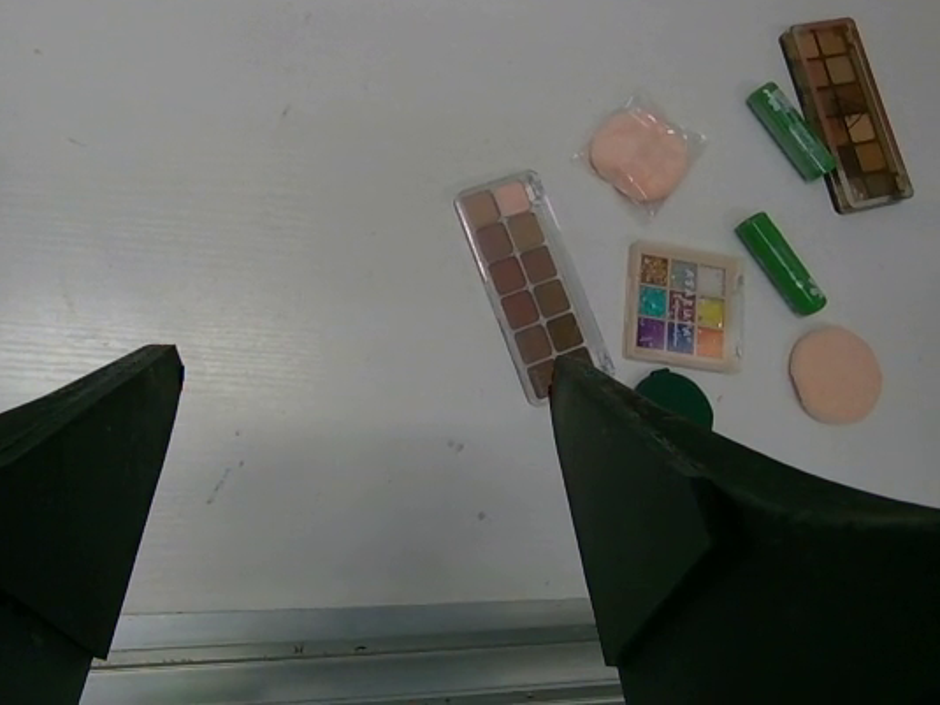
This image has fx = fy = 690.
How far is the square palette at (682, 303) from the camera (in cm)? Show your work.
True span ≈ 7.1 cm
Opposite edges: (677, 364), (688, 250)
Span in pixels = sqrt((688 - 677)^2 + (364 - 250)^2) = 115 px
Distance = focal length * true span / span in pixels = 690 * 7.1 / 115 = 42.6 cm
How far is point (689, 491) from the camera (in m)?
0.081
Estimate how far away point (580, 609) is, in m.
0.378
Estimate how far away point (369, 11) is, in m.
0.418
